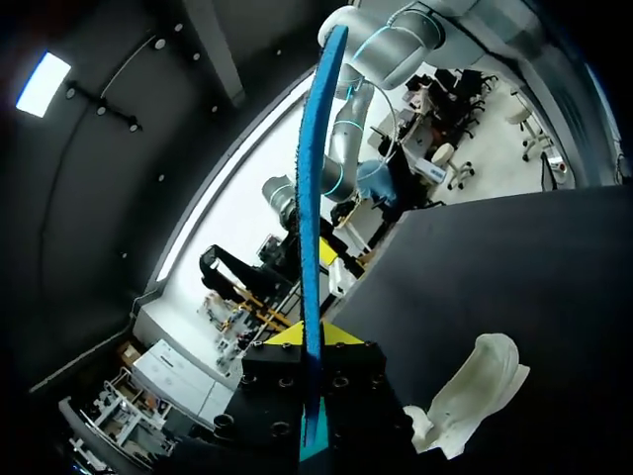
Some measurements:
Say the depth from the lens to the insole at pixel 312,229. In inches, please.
Estimated at 2.9 inches.

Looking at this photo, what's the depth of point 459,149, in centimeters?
About 235.0 centimeters.

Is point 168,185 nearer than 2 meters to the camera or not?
No.

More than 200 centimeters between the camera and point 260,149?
Yes.

